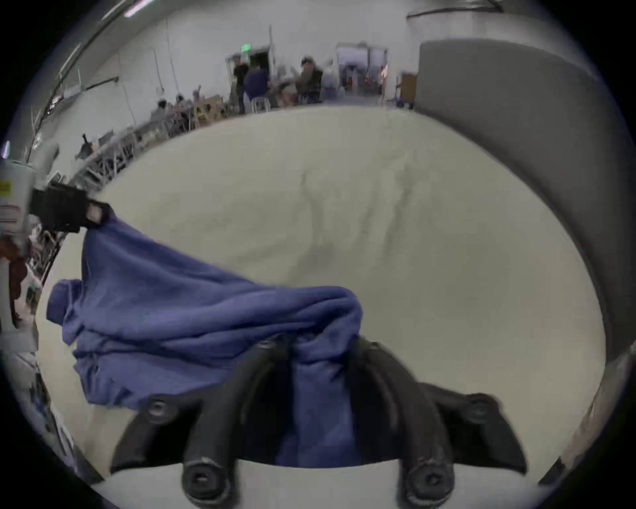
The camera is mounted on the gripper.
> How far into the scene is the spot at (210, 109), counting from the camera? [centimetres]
~301.2 centimetres
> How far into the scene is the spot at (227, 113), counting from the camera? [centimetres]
~340.4 centimetres
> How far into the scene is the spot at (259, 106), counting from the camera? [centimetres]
~285.8 centimetres
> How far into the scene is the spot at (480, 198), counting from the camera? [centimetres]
~22.8 centimetres
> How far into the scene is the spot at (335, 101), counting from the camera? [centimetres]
~316.3 centimetres
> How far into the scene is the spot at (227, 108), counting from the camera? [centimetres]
~361.8 centimetres
